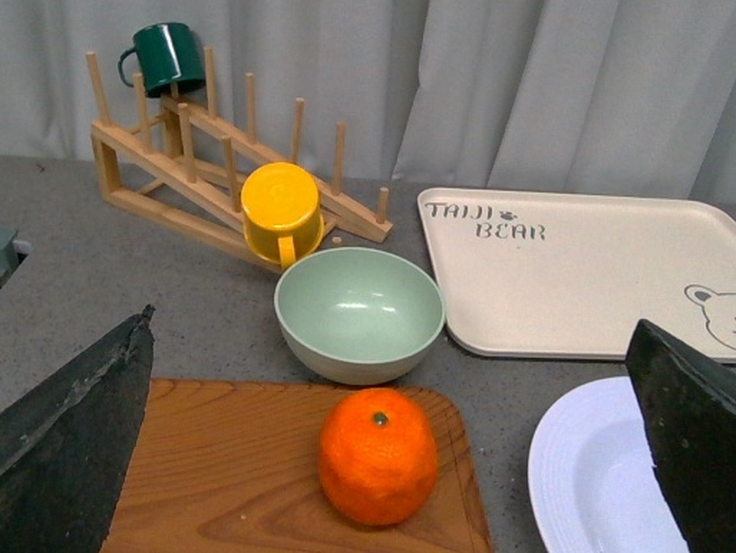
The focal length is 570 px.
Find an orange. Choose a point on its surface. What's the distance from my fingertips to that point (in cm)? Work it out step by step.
Where the fingertips would meet: at (390, 336), depth ≈ 10.2 cm
Orange: at (376, 456), depth ≈ 32.1 cm
Forward = object depth - fingertip depth = 32.1 - 10.2 = 21.9 cm
Right of the fingertips ≈ 1.5 cm
Down from the fingertips ≈ 10.7 cm
Total distance = sqrt(forward^2 + right^2 + down^2) = sqrt(21.9^2 + 1.5^2 + 10.7^2) = 24.4 cm
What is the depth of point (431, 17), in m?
0.64
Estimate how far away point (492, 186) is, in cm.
75.0
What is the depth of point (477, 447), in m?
0.42
